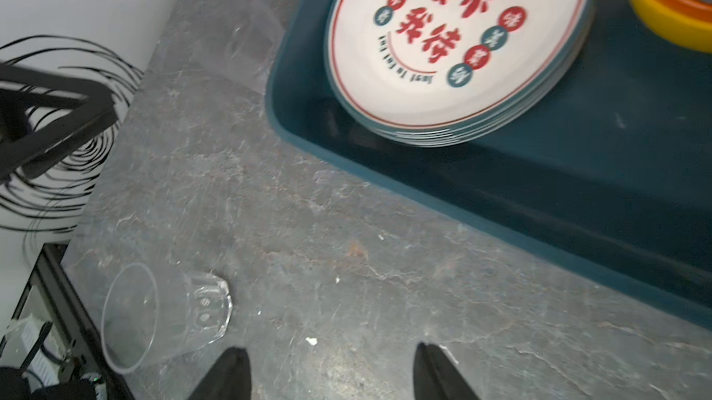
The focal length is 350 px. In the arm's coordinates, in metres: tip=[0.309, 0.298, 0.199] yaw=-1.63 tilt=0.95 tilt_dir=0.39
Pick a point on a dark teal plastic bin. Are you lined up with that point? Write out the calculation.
Dark teal plastic bin: at (661, 179)
Going straight down, the gripper lands at: (464, 323)
Gap right in the picture ≈ 0.124 m
Gap up in the picture ≈ 0.075 m
Picture right, in the arm's axes = (cos(yaw), sin(yaw)) = (cos(-1.63), sin(-1.63)) = (-0.059, -0.998)
Picture up, in the arm's axes = (-sin(yaw), cos(yaw)) = (0.998, -0.059)
Move = gap right × picture right + gap up × picture up = 0.124 × (-0.059, -0.998) + 0.075 × (0.998, -0.059) = (0.068, -0.128) m
Goal = tip + move = (0.309, 0.298) + (0.068, -0.128) = (0.377, 0.170) m
Length of the move = √(0.068² + (-0.128)²) = 0.145 m
Lined up (within 0.02 m)? 0.145 ≥ 0.02, so no
